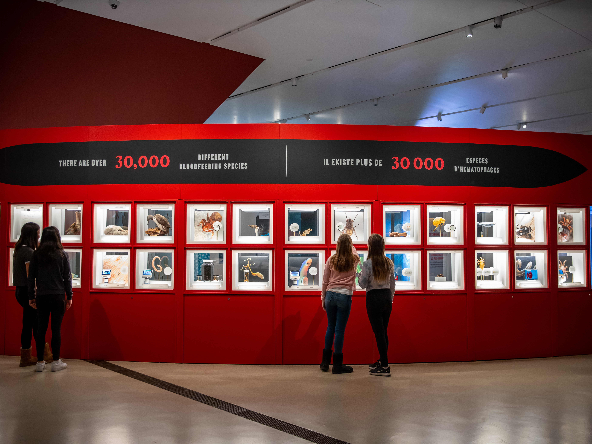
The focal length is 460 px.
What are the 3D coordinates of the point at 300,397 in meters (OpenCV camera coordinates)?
(0.04, 1.58, 4.11)

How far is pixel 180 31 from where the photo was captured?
7.30 m

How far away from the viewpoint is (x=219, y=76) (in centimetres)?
802

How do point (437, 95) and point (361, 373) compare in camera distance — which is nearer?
point (361, 373)

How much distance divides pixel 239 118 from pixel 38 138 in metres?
6.95

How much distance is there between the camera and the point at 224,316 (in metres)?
5.41

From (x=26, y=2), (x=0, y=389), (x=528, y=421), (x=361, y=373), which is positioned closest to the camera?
(x=528, y=421)

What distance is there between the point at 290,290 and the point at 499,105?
7936mm

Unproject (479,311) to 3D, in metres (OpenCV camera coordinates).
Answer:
(2.25, 1.10, 5.68)

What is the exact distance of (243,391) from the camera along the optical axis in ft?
14.1

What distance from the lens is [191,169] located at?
5.51m

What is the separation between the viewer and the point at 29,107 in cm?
673

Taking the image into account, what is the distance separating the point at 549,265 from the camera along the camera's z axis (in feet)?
19.5

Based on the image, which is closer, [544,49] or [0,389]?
[0,389]

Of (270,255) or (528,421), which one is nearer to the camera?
(528,421)

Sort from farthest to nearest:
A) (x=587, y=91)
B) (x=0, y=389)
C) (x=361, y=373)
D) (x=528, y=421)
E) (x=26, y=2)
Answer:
1. (x=587, y=91)
2. (x=26, y=2)
3. (x=361, y=373)
4. (x=0, y=389)
5. (x=528, y=421)

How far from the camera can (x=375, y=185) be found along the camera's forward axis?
558cm

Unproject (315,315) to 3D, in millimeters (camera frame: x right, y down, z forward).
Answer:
(229, 1110, 5431)

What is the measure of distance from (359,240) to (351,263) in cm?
66

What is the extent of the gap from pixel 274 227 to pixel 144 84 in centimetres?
346

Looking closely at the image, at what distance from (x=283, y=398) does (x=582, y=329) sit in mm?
4295

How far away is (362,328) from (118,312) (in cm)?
292

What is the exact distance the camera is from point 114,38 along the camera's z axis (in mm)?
6975
